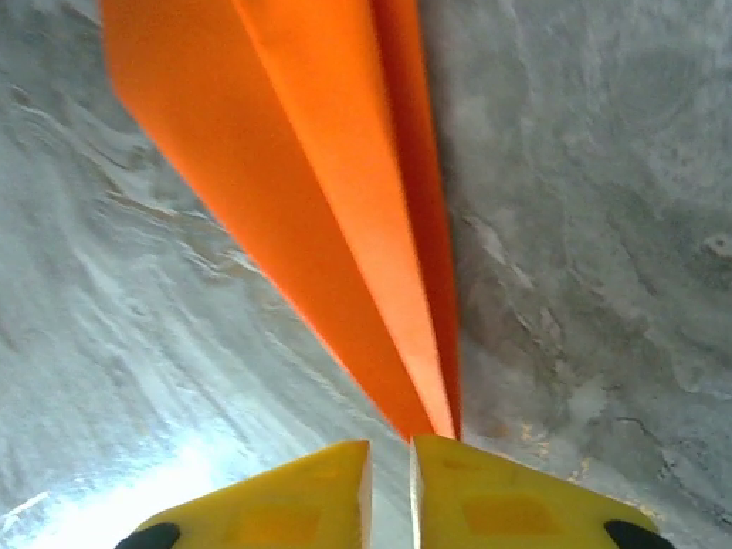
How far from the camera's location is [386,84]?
9.9 centimetres

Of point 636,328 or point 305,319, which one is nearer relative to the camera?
point 636,328

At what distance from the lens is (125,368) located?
18.6 cm

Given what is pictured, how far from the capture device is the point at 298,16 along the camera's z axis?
10.5cm

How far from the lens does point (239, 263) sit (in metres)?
0.140

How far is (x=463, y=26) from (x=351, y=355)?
0.069m

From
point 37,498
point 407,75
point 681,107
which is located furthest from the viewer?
point 37,498

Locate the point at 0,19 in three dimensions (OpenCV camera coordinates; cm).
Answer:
(-11.9, -8.3, 18.1)

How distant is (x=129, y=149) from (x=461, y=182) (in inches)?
4.02

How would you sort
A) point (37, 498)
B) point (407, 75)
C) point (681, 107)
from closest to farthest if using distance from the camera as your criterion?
1. point (681, 107)
2. point (407, 75)
3. point (37, 498)

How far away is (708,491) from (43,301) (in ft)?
0.707

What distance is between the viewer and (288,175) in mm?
120

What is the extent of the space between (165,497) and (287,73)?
5.88 inches

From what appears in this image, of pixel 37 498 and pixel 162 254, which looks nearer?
pixel 162 254

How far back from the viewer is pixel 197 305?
0.154 m

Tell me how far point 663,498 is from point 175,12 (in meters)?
0.142

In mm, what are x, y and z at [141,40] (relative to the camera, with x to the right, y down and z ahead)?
(-57, -59, 138)

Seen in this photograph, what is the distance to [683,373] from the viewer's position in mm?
85

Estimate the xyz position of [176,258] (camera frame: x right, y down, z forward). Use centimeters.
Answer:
(-5.2, -0.4, 15.5)

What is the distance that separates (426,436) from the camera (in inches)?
3.55

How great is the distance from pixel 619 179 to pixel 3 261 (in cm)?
23.0

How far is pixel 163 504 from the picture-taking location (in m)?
0.193

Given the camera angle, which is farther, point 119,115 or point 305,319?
point 119,115
